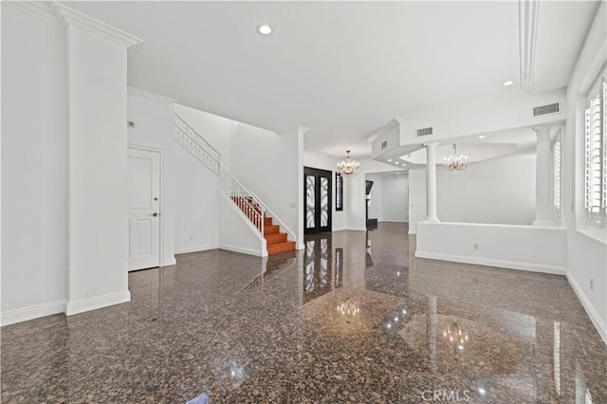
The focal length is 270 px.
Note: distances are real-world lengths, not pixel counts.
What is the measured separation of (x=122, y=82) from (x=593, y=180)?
18.2 feet

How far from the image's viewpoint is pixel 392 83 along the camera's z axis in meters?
4.30

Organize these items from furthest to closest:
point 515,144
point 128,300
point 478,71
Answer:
point 515,144
point 478,71
point 128,300

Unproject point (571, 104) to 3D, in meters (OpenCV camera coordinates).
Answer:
(3.75, -1.36, 3.74)

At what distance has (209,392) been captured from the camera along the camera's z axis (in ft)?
5.59

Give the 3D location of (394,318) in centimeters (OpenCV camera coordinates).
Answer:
(94, 121, 279)

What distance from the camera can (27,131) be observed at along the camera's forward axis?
9.18 feet

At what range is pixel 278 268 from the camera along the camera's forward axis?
194 inches

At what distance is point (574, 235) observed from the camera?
3707mm

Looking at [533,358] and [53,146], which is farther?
[53,146]

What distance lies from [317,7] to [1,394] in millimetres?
3870

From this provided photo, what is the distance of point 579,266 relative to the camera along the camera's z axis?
3449 mm

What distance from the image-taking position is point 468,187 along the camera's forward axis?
9891 mm

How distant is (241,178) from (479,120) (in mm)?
6122

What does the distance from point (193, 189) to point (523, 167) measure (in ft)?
34.0

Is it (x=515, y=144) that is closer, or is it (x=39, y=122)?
(x=39, y=122)

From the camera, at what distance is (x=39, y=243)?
2852 mm

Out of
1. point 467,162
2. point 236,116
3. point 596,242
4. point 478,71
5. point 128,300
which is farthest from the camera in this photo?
point 467,162

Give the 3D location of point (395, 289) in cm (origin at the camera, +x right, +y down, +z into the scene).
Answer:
(127, 122, 371)

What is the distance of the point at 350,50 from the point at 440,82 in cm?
179

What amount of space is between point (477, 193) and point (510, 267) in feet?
18.9

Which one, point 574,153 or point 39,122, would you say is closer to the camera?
point 39,122

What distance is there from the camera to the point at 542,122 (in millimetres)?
4449
